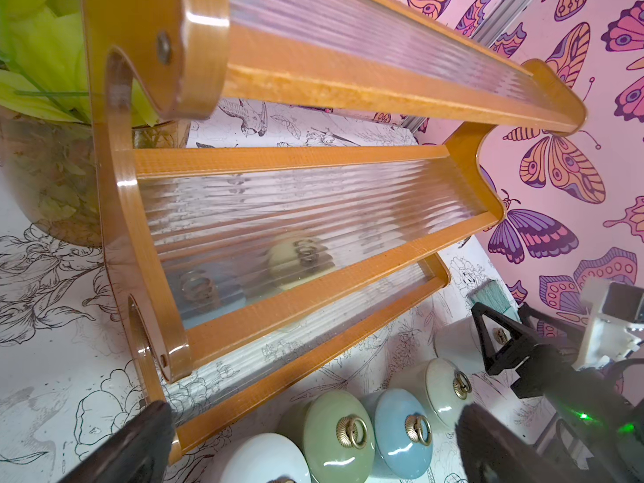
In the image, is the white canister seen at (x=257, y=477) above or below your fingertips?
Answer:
Below.
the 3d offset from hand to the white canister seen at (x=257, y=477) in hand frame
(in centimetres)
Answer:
Left by 4.4 centimeters, down by 14.6 centimeters and forward by 6.0 centimeters.
